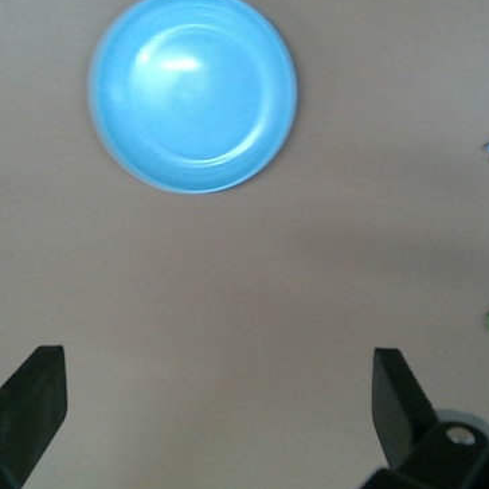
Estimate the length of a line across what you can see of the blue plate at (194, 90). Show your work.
Actual size ≈ 20.5 cm
Opposite edges: (89, 92), (297, 92)
Size in the image = 297 - 89 = 208 px
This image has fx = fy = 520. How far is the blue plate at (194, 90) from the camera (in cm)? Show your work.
Distance = focal length × actual size / size in the image = 520 × 20.5 / 208 = 51.2 cm
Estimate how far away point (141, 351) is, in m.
0.586
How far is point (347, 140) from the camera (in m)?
0.540
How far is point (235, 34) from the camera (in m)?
0.514
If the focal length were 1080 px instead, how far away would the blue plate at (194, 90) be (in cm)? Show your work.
Distance = focal length × actual size / size in the image = 1080 × 20.5 / 208 = 106.4 cm
